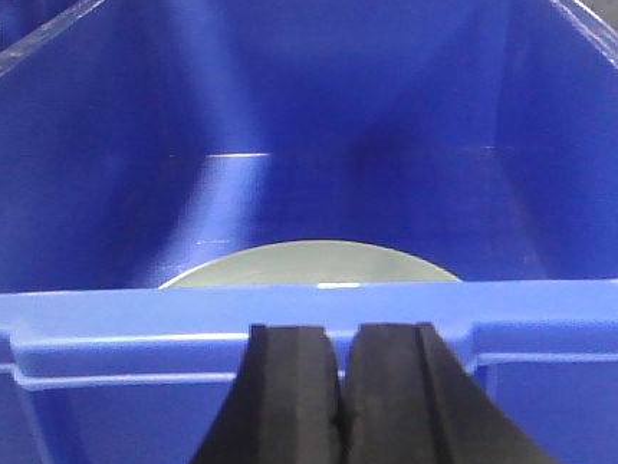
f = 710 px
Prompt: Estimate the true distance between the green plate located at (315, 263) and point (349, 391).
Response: 36.4 centimetres

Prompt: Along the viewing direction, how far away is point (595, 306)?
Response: 19.2 centimetres

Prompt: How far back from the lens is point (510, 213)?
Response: 53.0 centimetres

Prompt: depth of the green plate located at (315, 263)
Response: 45.8 centimetres

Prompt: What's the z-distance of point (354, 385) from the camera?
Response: 9.5 centimetres

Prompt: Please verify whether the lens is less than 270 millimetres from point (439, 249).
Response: No

